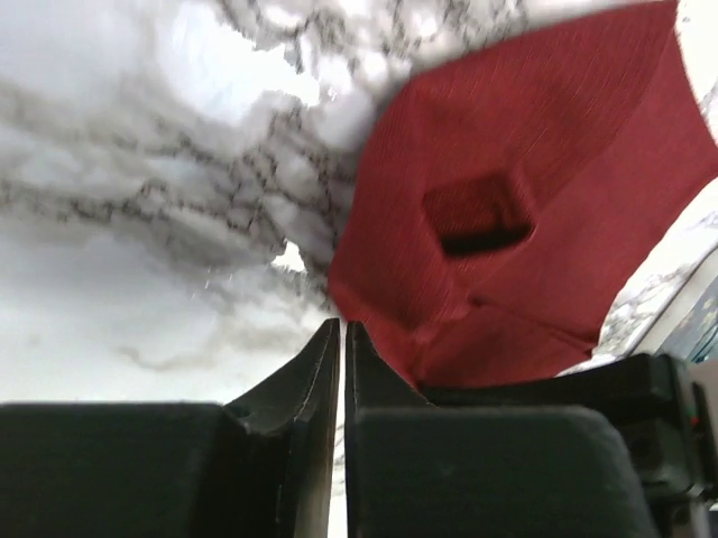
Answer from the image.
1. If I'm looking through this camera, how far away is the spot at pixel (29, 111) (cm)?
approximately 10.1 cm
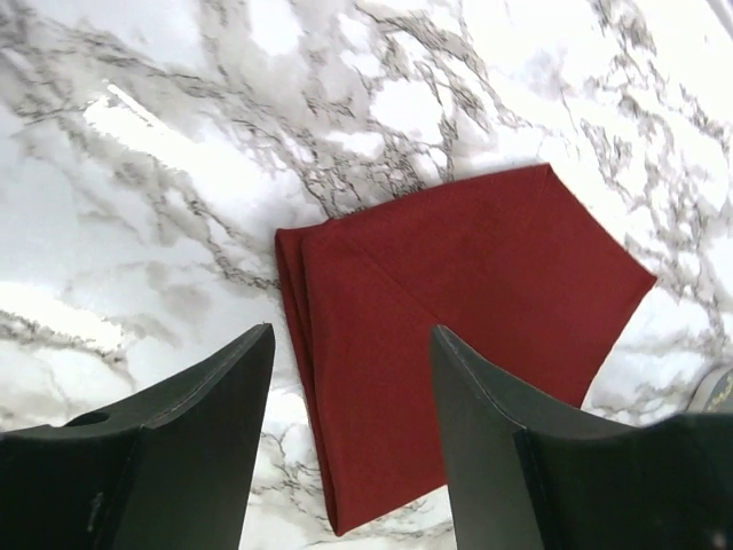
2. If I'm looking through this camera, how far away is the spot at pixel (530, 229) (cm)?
approximately 35.9 cm
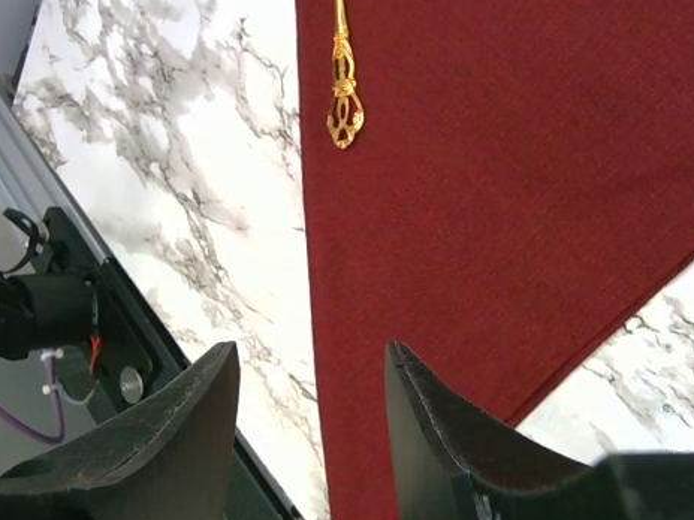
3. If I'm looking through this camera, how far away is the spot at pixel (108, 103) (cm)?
approximately 47.8 cm
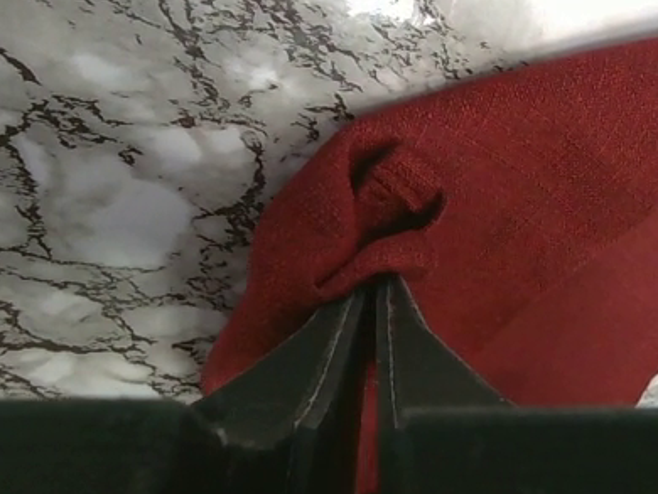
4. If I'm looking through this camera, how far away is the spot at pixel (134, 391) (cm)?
approximately 16.7 cm
